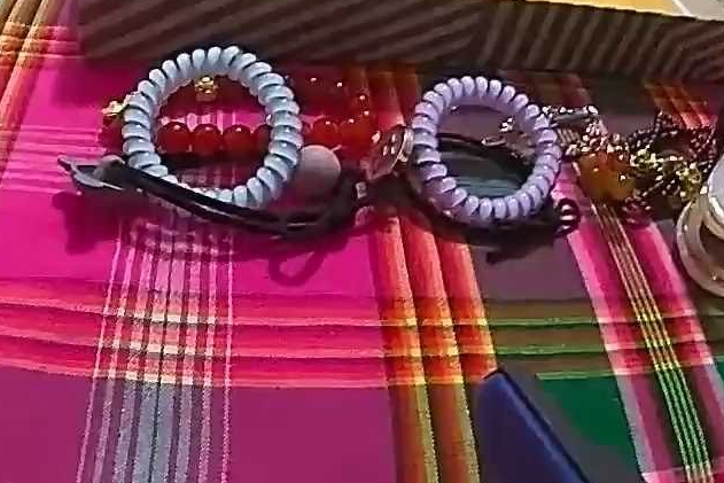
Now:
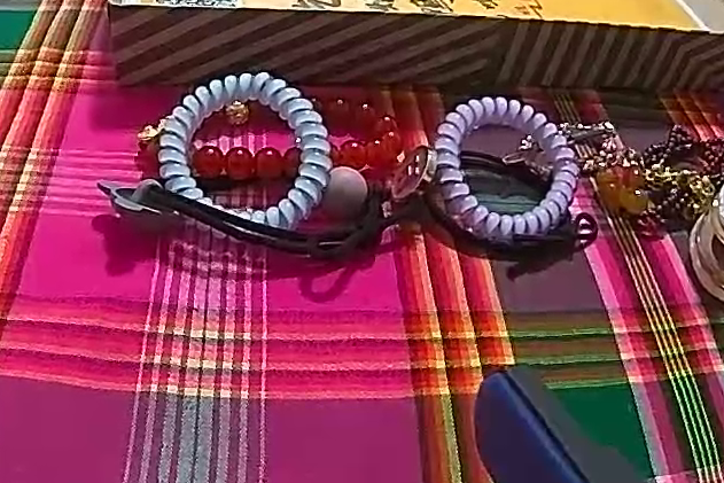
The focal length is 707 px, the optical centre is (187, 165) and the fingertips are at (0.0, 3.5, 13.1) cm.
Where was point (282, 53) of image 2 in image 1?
[254, 28]
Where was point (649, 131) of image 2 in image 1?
[633, 118]
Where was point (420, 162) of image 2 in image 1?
[396, 142]
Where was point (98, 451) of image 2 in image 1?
[52, 440]
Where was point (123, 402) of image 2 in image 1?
[79, 388]
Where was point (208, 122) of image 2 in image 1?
[174, 97]
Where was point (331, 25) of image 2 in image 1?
[305, 1]
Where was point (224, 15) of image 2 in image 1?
out of view
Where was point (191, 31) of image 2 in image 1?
[160, 4]
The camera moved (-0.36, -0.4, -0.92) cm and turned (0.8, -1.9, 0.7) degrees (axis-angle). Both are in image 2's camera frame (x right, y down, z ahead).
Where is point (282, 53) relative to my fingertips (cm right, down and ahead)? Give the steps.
Same point in image 1: (254, 28)
Lens distortion: small
Without the rotation = (254, 28) rotated by (-0.8, 1.9, -0.7) degrees = (276, 37)
Disparity in y = 37 − 53 = -16 px
Pixels from centre = 37 − 165 = -128 px
Depth = (focal length × move down − pixels from centre × move ahead) ÷ disparity = (707 × (-0.4) − (-128) × (-0.92)) ÷ (-16) = (-282.8 − 117.76) ÷ (-16) = -400.56 ÷ (-16) = 25.0 cm
Right of the camera = (x − centre x) × depth ÷ focal length = (282 − 187) × 25.0 ÷ 707 = 3.4 cm
Down from the camera = (y − centre y) × depth ÷ focal length = (53 − 165) × 25.0 ÷ 707 = -4.0 cm
From the fingertips = (right, down, depth) − fingertips = (3.4, -4.0, 25.0) − (0.0, 3.5, 13.1) = (3.4, -7.5, 11.9) cm
Would closing now pinch that exact spot? no
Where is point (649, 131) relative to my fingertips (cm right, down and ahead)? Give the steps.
Same point in image 1: (633, 118)
Lens distortion: too large to triangulate
Depth by eye ≈ 24.5 cm
Right of the camera ≈ 19.0 cm
Down from the camera ≈ -1.4 cm
From the fingertips = (right, down, depth) − fingertips = (19.0, -1.4, 24.5) − (0.0, 3.5, 13.1) = (19.0, -4.9, 11.4) cm
Would closing now pinch that exact spot? no
